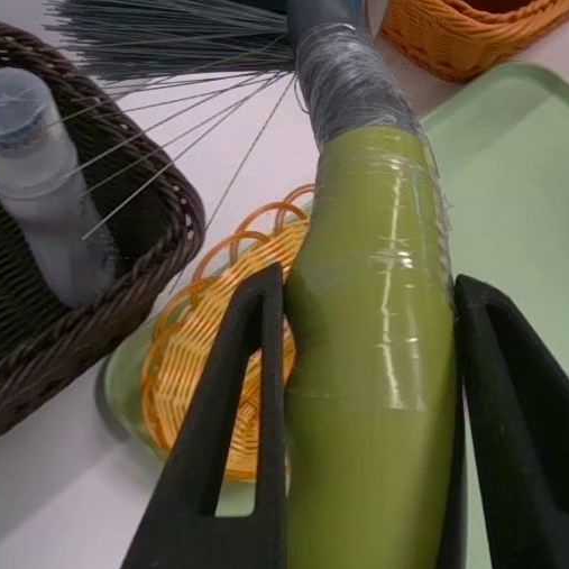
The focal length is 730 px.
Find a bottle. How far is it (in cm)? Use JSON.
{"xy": [3, 107], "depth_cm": 29.8}
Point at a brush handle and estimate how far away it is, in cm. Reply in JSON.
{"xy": [373, 401], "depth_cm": 10.7}
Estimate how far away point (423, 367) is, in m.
0.11
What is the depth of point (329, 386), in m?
0.11
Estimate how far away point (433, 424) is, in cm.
10.7
